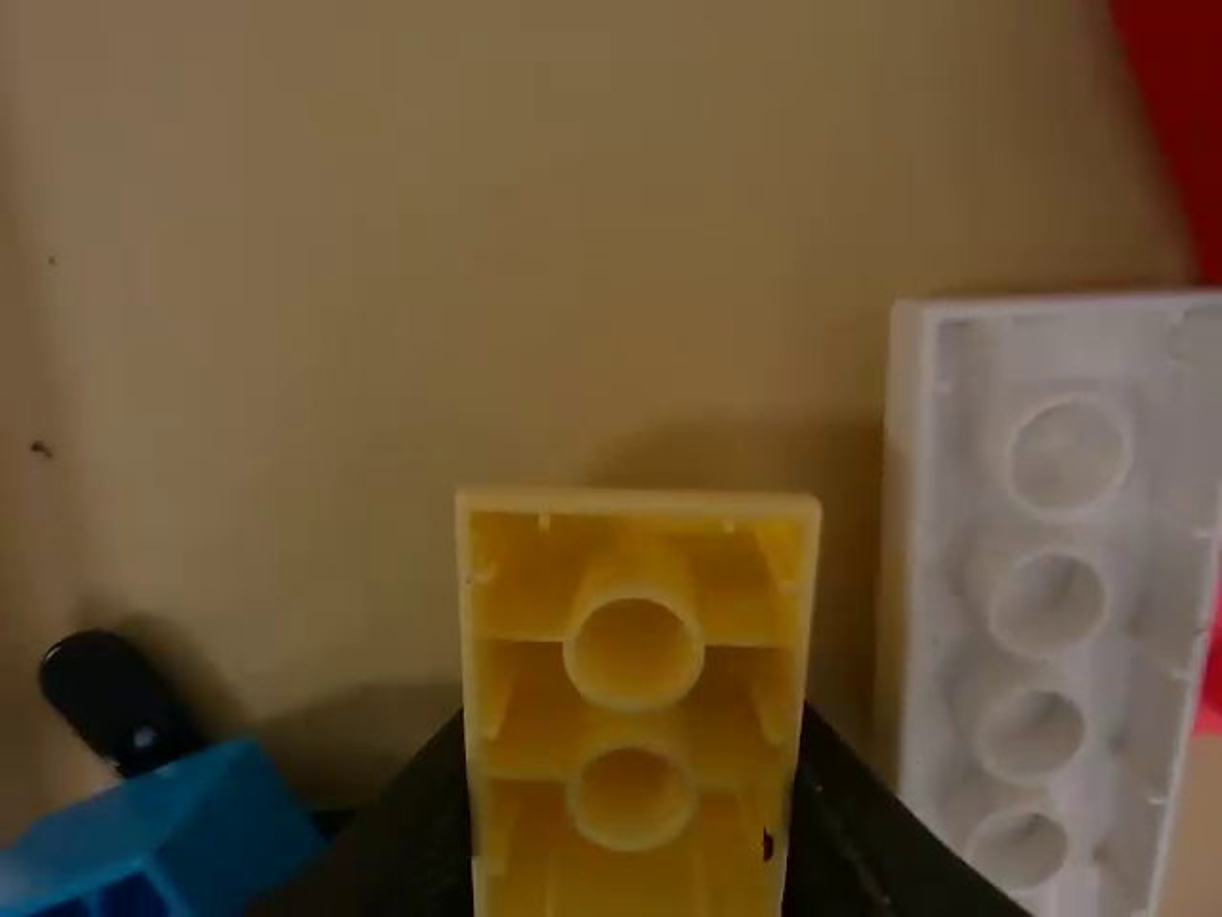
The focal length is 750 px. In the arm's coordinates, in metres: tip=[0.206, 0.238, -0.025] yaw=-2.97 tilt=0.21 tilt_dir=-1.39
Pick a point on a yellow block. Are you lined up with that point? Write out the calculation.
Yellow block: at (634, 713)
Going straight down, the gripper lands at: (631, 736)
Offset right in the picture ≈ 0.001 m
Offset up in the picture ≈ 0.015 m
Picture right, in the arm's axes = (cos(yaw), sin(yaw)) = (cos(-2.97), sin(-2.97)) = (-0.985, -0.171)
Picture up, in the arm's axes = (-sin(yaw), cos(yaw)) = (0.171, -0.985)
Move = offset right × picture right + offset up × picture up = 0.001 × (-0.985, -0.171) + 0.015 × (0.171, -0.985) = (0.002, -0.015) m
New position = tip + move = (0.206, 0.238) + (0.002, -0.015) = (0.208, 0.223) m
Length of the move = √(0.002² + (-0.015)²) = 0.015 m
Lined up (within 0.02 m)? 0.015 < 0.02, so yes
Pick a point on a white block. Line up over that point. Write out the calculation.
White block: at (1041, 619)
Going straight down, the gripper lands at: (631, 736)
Offset right in the picture ≈ 0.047 m
Offset up in the picture ≈ 0.018 m
Picture right, in the arm's axes = (cos(yaw), sin(yaw)) = (cos(-2.97), sin(-2.97)) = (-0.985, -0.171)
Picture up, in the arm's axes = (-sin(yaw), cos(yaw)) = (0.171, -0.985)
Move = offset right × picture right + offset up × picture up = 0.047 × (-0.985, -0.171) + 0.018 × (0.171, -0.985) = (-0.043, -0.026) m
New position = tip + move = (0.206, 0.238) + (-0.043, -0.026) = (0.163, 0.212) m
Length of the move = √((-0.043)² + (-0.026)²) = 0.050 m
Lined up already (within 0.02 m)? 0.050 ≥ 0.02, so no
